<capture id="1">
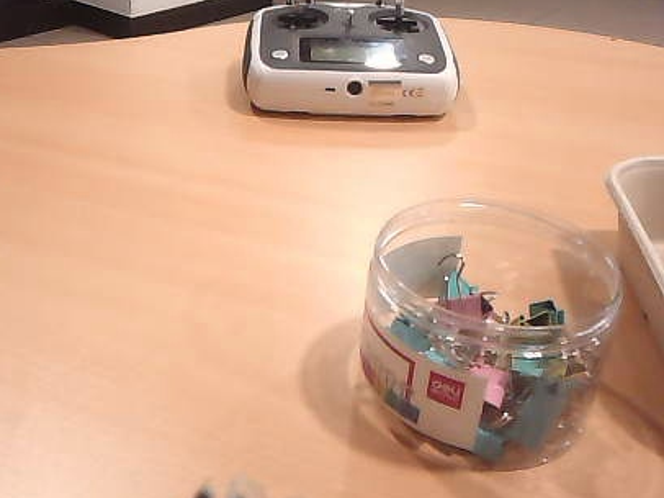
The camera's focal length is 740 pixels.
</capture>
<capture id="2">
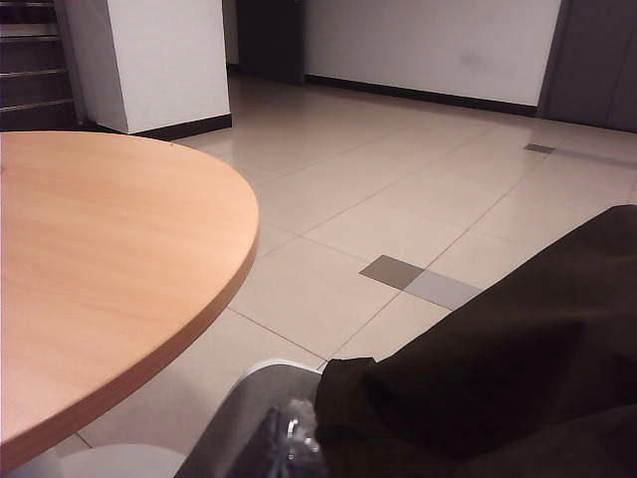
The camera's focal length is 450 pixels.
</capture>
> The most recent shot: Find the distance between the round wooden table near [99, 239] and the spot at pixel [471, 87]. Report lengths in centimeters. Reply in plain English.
It's about 492.9 centimetres.
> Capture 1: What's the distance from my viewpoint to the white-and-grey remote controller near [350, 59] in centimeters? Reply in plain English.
It's 58.7 centimetres away.
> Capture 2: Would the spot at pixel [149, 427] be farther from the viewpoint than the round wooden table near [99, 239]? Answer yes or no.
Yes
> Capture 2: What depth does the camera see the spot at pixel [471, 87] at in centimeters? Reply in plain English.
479.6 centimetres.
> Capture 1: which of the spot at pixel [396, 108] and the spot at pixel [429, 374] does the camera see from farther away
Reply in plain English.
Looks like the spot at pixel [396, 108].
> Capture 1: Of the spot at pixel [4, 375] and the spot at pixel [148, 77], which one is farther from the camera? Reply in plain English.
The spot at pixel [148, 77], it's more distant.
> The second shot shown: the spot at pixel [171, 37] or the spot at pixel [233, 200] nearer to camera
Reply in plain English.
Going with the spot at pixel [233, 200].
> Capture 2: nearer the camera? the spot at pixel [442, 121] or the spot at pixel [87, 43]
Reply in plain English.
The nearer one is the spot at pixel [87, 43].
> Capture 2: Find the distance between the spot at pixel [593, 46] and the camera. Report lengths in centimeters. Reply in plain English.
The depth is 414.2 centimetres.
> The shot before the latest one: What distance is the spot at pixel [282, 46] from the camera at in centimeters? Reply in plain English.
60.0 centimetres.
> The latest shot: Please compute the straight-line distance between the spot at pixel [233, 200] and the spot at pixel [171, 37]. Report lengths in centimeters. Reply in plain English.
Straight line: 325.2 centimetres.
